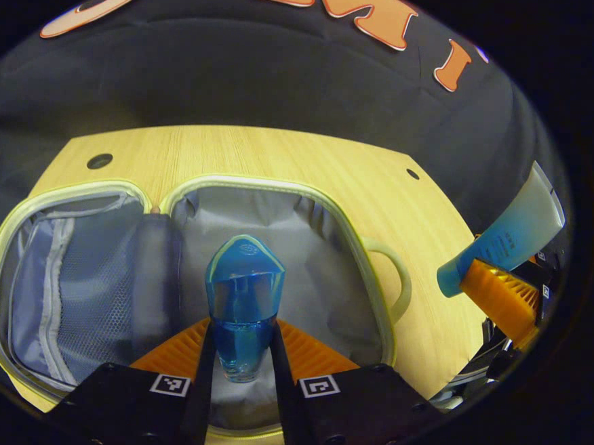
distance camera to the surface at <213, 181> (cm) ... 24.8
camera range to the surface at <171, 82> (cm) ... 30.3
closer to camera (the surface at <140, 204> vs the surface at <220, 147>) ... surface at <140, 204>
